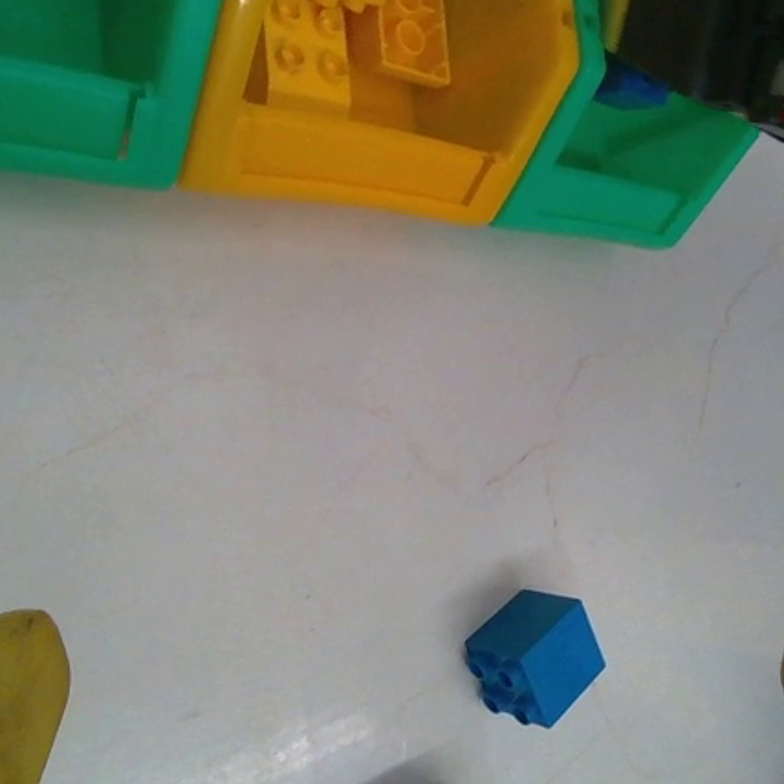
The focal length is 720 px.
Guess how far the loose blue brick @ x=533, y=656 is from the lens. Don't use digits. -> Twenty-seven centimetres
What's the actual width across the loose blue brick @ x=533, y=656? Don't use digits. -> Five centimetres
